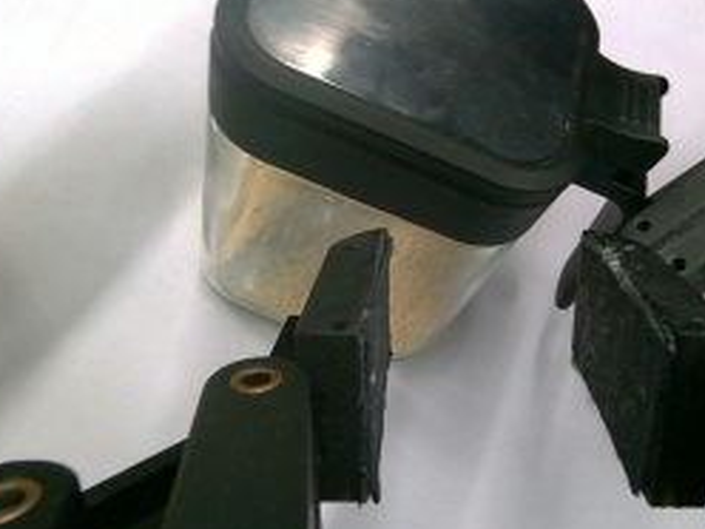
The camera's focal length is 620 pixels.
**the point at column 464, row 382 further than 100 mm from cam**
Yes

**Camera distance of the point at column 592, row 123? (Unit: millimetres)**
127 mm

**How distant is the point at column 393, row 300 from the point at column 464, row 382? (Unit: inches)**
1.9 in

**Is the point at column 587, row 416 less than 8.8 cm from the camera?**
No

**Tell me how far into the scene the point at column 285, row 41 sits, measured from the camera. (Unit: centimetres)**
11.4 cm

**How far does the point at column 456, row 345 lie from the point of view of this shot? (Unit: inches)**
7.5 in

